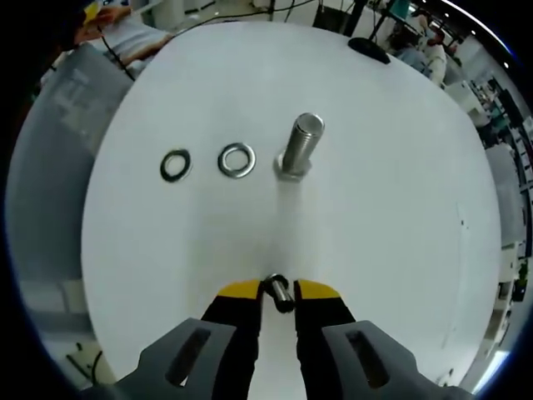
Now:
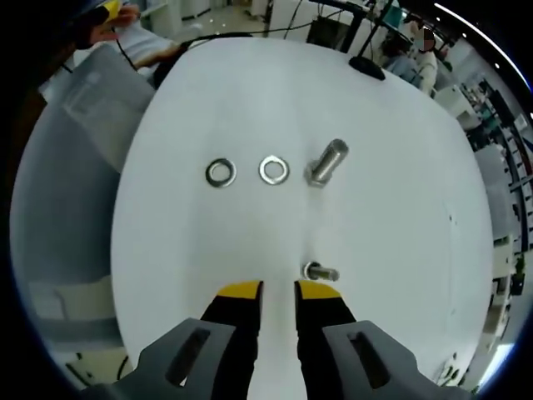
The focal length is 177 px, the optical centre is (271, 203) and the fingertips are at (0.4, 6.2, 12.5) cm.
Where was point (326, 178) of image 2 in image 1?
[302, 170]
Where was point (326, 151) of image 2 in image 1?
[293, 130]
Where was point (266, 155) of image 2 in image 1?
[230, 144]
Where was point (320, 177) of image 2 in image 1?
[294, 169]
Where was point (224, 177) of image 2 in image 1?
[179, 170]
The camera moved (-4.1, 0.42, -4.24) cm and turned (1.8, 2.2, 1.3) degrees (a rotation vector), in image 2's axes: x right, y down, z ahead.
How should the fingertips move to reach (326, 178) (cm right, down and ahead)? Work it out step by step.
Match in image 1: (302, 170)
Lens distortion: small
Without the rotation = (302, 170) rotated by (-1.8, -2.2, -1.3) degrees = (294, 175)
Shift in x = 294 − 326 = -32 px
Pixels from centre = 294 − 271 = 23 px
Depth = (focal length × move right − pixels from centre × move ahead) ÷ shift = (177 × (-4.1) − 23 × (-4.24)) ÷ (-32) = (-725.7 − (-97.52)) ÷ (-32) = -628.18 ÷ (-32) = 19.6 cm
Right of the camera ≈ 6.2 cm
Down from the camera ≈ -2.9 cm
From the fingertips = (right, down, depth) − fingertips = (6.2, -2.9, 19.6) − (0.4, 6.2, 12.5) = (5.8, -9.1, 7.1) cm
If I closed now, would that point be between the fingertips? no
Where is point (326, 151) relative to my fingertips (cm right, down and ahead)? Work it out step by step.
Match in image 1: (293, 130)
Lens distortion: small
Without the rotation = (293, 130) rotated by (-1.8, -2.2, -1.3) degrees = (284, 136)
Shift in x = 284 − 326 = -42 px
Pixels from centre = 284 − 271 = 13 px
Depth = (focal length × move right − pixels from centre × move ahead) ÷ shift = (177 × (-4.1) − 13 × (-4.24)) ÷ (-42) = (-725.7 − (-55.12)) ÷ (-42) = -670.58 ÷ (-42) = 16.0 cm
Right of the camera ≈ 5.3 cm
Down from the camera ≈ -5.1 cm
From the fingertips = (right, down, depth) − fingertips = (5.3, -5.1, 16.0) − (0.4, 6.2, 12.5) = (4.9, -11.3, 3.5) cm
If I closed now, would that point be between the fingertips? no
